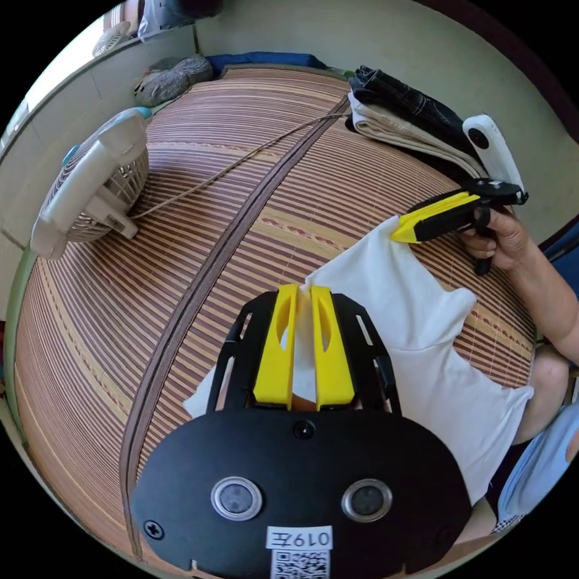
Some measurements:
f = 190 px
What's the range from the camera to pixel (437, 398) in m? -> 0.196 metres
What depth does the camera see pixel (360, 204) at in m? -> 0.290 metres
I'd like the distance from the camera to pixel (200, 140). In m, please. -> 0.364 metres
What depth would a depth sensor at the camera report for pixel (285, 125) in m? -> 0.379 metres
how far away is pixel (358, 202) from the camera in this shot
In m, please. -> 0.291 metres
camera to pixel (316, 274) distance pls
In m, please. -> 0.238 metres
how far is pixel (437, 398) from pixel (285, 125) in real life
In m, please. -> 0.668 metres
